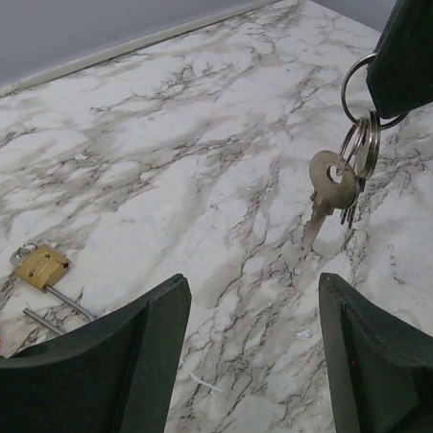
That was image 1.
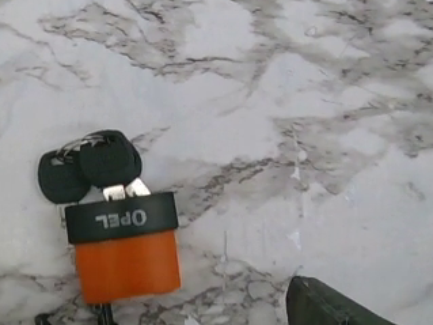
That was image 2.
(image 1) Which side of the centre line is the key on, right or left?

right

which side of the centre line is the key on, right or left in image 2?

left

